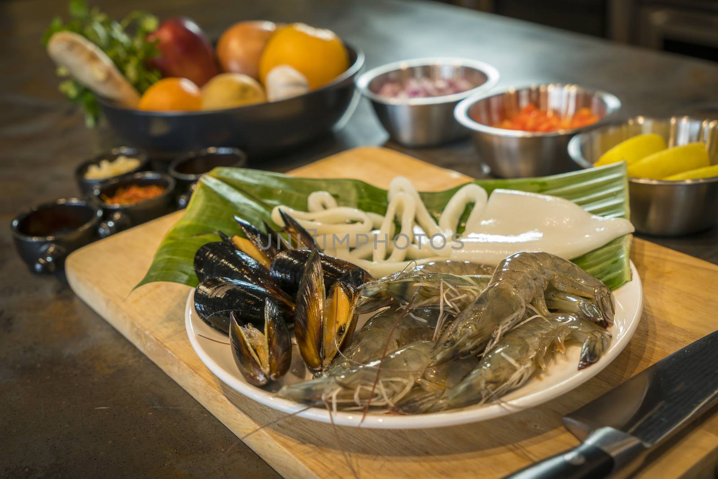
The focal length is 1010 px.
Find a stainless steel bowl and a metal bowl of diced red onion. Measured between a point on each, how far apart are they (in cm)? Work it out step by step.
Stainless steel bowl: pixel (528, 143), depth ≈ 82.3 cm
Metal bowl of diced red onion: pixel (423, 96), depth ≈ 97.0 cm
Gap across the image ≈ 9.7 cm
Depth gap = 97.0 − 82.3 = 14.7 cm
Distance = √(gap across the image² + depth gap²) = √(9.7² + 14.7²) = 17.6 cm
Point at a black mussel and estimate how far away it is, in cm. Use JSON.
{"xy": [323, 314], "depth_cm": 61.2}
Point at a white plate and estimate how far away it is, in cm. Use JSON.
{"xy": [512, 402], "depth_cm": 55.9}
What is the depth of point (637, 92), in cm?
101.3
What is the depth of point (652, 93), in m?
1.00
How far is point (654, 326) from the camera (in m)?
0.66
